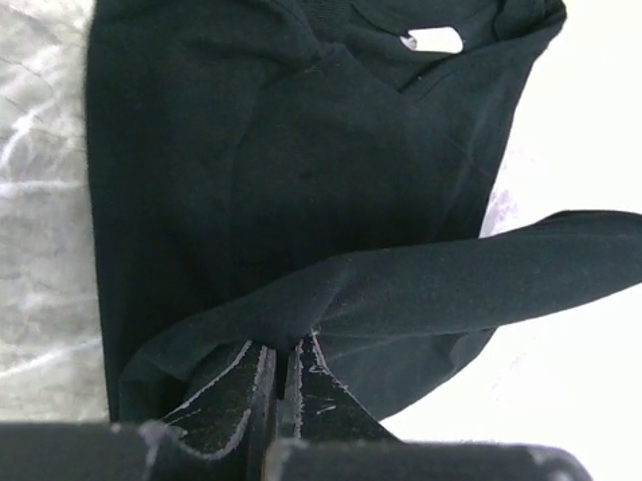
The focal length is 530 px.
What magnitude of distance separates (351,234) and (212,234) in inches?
3.55

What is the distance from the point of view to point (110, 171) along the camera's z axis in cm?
19.1

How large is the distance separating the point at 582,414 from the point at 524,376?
4.51 inches

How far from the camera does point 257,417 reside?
0.082 metres

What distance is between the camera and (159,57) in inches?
7.39

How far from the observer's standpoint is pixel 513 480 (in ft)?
0.103

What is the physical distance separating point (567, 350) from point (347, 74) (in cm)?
60.9

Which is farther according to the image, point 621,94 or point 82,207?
point 621,94

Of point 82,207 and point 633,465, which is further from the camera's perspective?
point 633,465

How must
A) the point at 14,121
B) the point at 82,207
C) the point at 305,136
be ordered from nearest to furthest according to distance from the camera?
the point at 14,121
the point at 82,207
the point at 305,136

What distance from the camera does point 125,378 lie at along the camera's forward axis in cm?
20.0

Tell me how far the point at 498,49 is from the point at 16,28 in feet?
0.846

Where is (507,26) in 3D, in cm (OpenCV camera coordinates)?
(11.0, -12.6, 32.0)

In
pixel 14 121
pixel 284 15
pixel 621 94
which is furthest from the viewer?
pixel 621 94

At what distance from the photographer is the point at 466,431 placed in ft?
1.921

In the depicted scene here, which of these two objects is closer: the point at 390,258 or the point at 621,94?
the point at 390,258

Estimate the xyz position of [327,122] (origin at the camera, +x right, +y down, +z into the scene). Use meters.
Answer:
(0.003, -0.057, 0.259)

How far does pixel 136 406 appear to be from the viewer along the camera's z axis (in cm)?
20.4

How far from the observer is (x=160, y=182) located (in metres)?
0.203

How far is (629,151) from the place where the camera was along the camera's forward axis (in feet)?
1.921

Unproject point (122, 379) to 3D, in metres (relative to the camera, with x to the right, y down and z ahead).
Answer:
(-0.078, 0.055, 0.202)

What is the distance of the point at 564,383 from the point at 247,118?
2.143 feet

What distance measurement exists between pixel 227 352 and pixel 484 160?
26.9 cm
